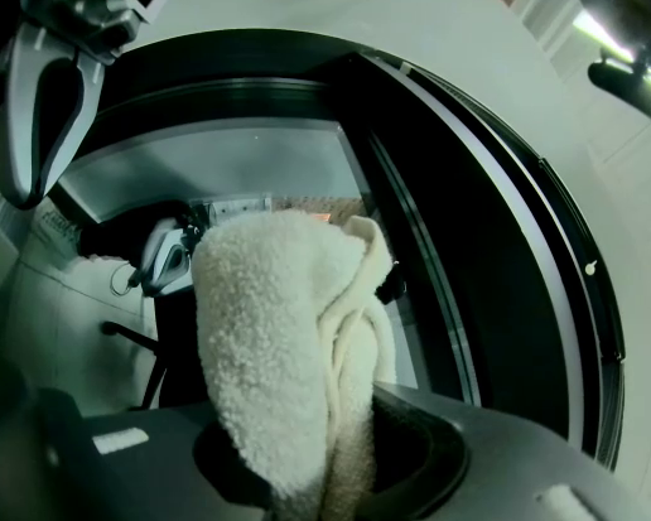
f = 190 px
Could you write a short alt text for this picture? A fluffy cream cloth is held up in front of a glass pane with a thick black frame.
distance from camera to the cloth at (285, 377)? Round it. Along the camera's viewing axis, the cloth at (285, 377) is 5 centimeters out.
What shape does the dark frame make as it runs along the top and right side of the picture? It makes a broad curved arc, as seen through the wide-angle lens.
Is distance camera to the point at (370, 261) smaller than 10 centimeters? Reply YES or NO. YES
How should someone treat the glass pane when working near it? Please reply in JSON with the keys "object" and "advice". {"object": "glass pane", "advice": "Wipe it gently with something soft and avoid knocking it with hard parts."}
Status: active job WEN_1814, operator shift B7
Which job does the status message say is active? WEN_1814
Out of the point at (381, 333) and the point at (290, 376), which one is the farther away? Comparing the point at (290, 376) and the point at (381, 333), the more distant object is the point at (381, 333).
